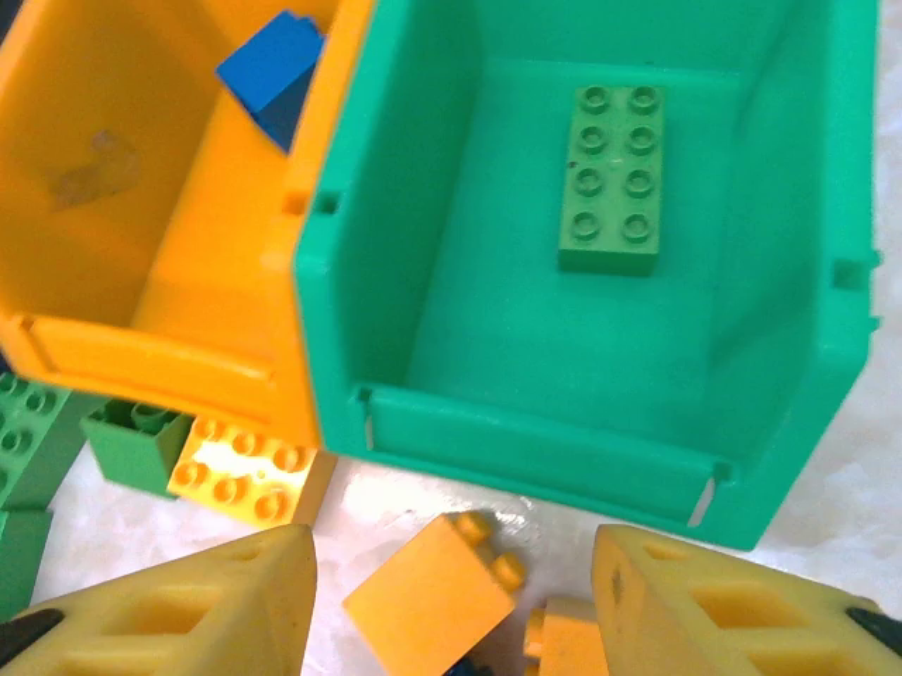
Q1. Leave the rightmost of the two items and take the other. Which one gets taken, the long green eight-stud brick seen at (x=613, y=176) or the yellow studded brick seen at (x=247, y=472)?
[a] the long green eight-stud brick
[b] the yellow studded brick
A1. b

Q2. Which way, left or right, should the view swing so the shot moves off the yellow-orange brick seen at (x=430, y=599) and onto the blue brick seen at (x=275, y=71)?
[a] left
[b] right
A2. a

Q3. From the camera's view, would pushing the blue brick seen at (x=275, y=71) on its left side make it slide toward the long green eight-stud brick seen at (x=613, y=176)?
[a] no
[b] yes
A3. b

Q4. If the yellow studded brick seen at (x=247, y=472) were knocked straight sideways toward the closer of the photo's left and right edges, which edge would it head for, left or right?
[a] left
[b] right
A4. a

